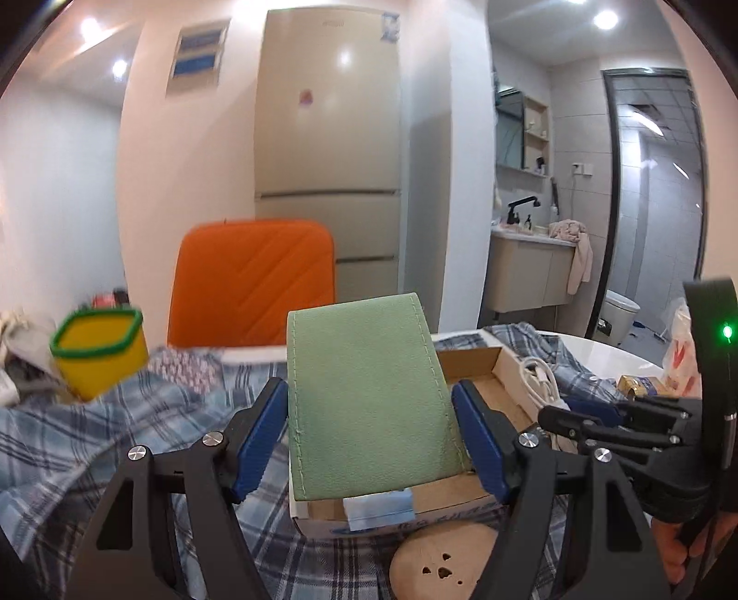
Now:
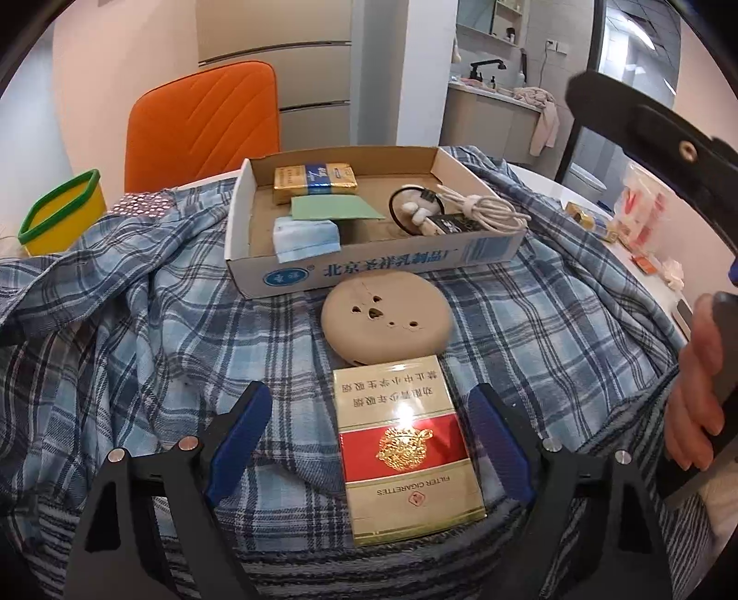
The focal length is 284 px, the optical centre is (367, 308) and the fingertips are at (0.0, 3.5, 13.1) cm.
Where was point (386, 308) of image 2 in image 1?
[455, 567]
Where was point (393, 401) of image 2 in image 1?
out of view
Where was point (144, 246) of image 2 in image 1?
[188, 435]
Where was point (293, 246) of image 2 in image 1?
[365, 513]
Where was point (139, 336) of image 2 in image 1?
[190, 556]
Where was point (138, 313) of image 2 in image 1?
[187, 529]
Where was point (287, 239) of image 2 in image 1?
[359, 507]
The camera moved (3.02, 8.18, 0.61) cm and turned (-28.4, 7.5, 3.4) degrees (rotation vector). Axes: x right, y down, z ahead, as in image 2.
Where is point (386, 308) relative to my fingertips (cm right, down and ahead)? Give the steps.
In image 1: (455, 567)
Lens distortion: too large to triangulate
Depth by eye ≈ 17.4 cm
Right of the camera = (x - centre x) · depth / focal length = (386 - 367) · 17.4 / 284 = 1.2 cm
Down from the camera = (y - centre y) · depth / focal length = (308 - 308) · 17.4 / 284 = 0.0 cm
From the fingertips = (right, down, depth) - fingertips = (1.2, 0.0, 17.4) - (0.0, 3.5, 13.1) = (1.2, -3.5, 4.3) cm
Is that point where the fingertips would close? no
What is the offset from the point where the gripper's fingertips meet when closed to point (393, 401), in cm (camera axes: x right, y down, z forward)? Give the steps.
In image 1: out of view, so can't triangulate
Depth by eye ≈ 12.7 cm
Right of the camera = (x - centre x) · depth / focal length = (393 - 367) · 12.7 / 284 = 1.2 cm
Down from the camera = (y - centre y) · depth / focal length = (401 - 308) · 12.7 / 284 = 4.2 cm
From the fingertips = (right, down, depth) - fingertips = (1.2, 4.2, 12.7) - (0.0, 3.5, 13.1) = (1.2, 0.7, -0.4) cm
Is that point where the fingertips would close? yes
